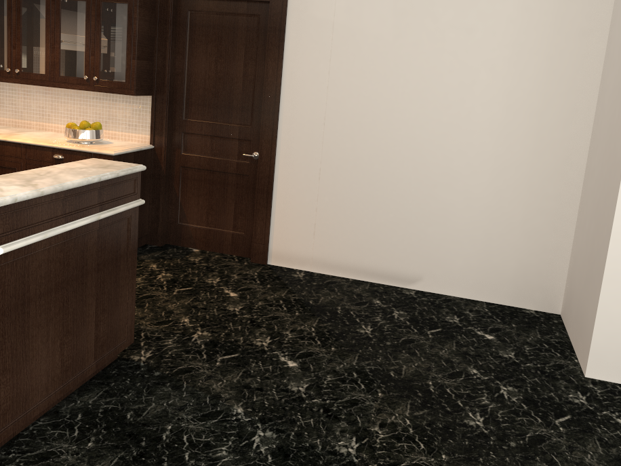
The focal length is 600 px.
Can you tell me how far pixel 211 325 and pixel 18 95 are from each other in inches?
126

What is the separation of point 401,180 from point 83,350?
2745 millimetres

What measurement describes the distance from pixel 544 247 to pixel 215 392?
2.76m

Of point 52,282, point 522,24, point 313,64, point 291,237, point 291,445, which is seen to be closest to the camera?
point 52,282

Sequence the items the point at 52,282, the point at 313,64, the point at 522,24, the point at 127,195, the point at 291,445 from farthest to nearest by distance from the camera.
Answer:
the point at 313,64, the point at 522,24, the point at 127,195, the point at 291,445, the point at 52,282

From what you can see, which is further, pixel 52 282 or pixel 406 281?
pixel 406 281

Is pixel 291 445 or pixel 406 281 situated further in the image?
pixel 406 281

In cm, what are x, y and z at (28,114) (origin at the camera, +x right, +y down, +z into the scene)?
(-262, -110, 547)

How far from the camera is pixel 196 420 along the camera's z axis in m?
2.88

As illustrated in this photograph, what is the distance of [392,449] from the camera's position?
2.81 meters

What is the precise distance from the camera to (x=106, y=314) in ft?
10.0

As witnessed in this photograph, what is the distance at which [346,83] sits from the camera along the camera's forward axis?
4659 mm

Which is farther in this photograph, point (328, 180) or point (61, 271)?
point (328, 180)

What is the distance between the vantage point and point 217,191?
5.26 metres

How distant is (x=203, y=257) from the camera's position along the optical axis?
5.22 m

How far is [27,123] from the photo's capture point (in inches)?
216

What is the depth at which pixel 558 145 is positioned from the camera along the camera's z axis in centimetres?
437

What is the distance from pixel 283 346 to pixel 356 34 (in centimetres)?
244

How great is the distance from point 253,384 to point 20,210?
60.0 inches

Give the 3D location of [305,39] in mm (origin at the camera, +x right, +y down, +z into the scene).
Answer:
(-40, -1538, 4663)

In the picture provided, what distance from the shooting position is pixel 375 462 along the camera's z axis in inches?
107

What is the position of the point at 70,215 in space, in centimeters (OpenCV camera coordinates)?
(-105, -8, 261)

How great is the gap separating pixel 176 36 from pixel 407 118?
2106 mm
